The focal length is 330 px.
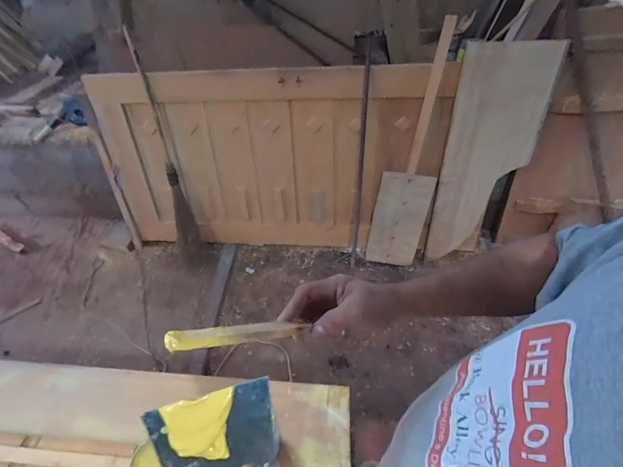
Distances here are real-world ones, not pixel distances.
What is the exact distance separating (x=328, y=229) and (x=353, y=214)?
16.7 cm

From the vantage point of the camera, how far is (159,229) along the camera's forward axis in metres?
2.08

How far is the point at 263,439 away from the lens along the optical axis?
29.7cm

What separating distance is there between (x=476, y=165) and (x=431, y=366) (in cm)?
100.6

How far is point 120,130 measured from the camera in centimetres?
172.1

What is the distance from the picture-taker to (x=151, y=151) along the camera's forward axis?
181.9cm

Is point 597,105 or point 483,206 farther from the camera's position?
point 483,206

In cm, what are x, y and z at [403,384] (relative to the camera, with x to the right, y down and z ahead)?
(43.5, 71.7, 157.3)

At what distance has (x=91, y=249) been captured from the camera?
2142mm

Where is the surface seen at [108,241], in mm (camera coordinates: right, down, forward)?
(-1345, 56, 2178)

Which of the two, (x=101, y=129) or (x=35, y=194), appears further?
(x=35, y=194)

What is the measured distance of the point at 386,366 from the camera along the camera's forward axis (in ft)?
5.24

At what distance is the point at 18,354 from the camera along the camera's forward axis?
1692 millimetres

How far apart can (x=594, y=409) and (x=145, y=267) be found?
220.0 cm

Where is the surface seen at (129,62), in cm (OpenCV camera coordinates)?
(-90.4, -85.2, 164.2)

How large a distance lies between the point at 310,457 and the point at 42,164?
2223 mm

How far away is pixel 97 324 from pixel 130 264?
429 mm

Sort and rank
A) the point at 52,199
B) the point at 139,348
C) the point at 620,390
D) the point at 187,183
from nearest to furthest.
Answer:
the point at 620,390
the point at 139,348
the point at 187,183
the point at 52,199

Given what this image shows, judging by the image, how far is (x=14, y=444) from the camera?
60.6 centimetres

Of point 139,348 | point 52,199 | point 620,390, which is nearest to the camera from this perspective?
point 620,390

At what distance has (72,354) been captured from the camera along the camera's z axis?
1726 mm

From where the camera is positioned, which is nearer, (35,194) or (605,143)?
(605,143)

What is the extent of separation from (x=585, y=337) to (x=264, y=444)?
272 millimetres
